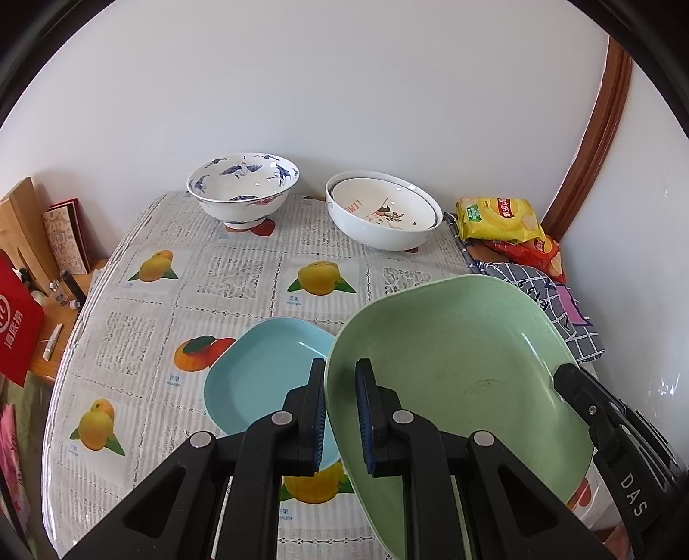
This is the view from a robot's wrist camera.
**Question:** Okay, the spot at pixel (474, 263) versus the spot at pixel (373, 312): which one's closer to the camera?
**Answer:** the spot at pixel (373, 312)

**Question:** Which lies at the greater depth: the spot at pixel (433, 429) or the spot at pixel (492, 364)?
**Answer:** the spot at pixel (492, 364)

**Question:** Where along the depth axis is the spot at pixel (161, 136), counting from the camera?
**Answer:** approx. 35.9 cm

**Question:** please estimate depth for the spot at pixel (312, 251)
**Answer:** approx. 38.7 cm

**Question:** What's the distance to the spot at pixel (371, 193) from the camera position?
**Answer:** approx. 46.9 cm

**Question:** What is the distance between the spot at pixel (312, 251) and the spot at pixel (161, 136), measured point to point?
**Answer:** approx. 40.4 cm

